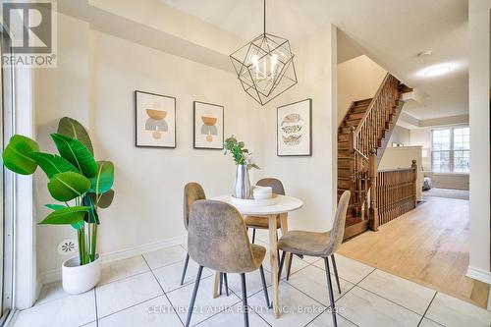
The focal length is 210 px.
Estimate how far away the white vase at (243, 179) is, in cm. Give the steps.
Opposite edges: (244, 164), (240, 199)
True size: about 31.8 cm
Apparent size = sqrt((244 - 240)^2 + (199 - 164)^2) = 35 px
Depth = focal length * true size / apparent size = 210 * 31.8 / 35 = 190.8 cm
